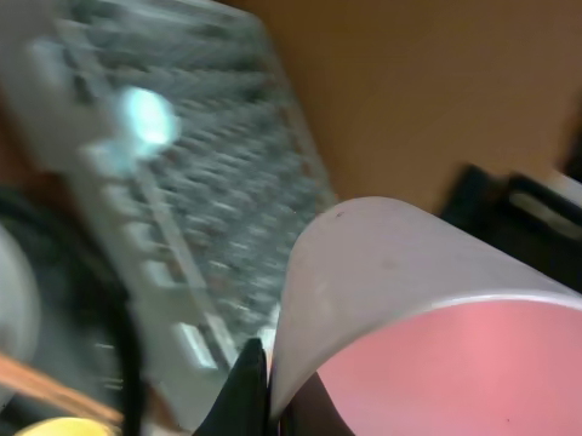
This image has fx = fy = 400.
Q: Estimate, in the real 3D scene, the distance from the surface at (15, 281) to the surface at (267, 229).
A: 400 mm.
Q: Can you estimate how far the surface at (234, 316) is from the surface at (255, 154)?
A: 301 mm.
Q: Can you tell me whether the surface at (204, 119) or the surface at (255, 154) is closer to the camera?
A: The surface at (204, 119).
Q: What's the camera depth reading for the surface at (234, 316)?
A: 540 mm.
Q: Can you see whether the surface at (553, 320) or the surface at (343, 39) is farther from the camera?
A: The surface at (343, 39).
